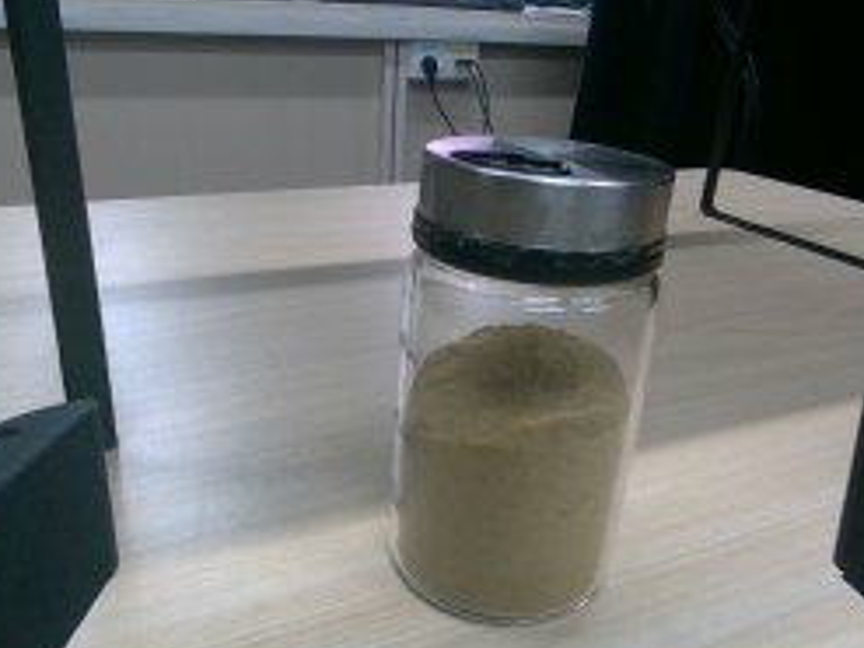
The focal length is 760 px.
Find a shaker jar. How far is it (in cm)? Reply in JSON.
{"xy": [540, 218], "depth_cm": 16.1}
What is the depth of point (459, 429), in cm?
18.0
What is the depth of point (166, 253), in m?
0.469
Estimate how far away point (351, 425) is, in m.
0.293
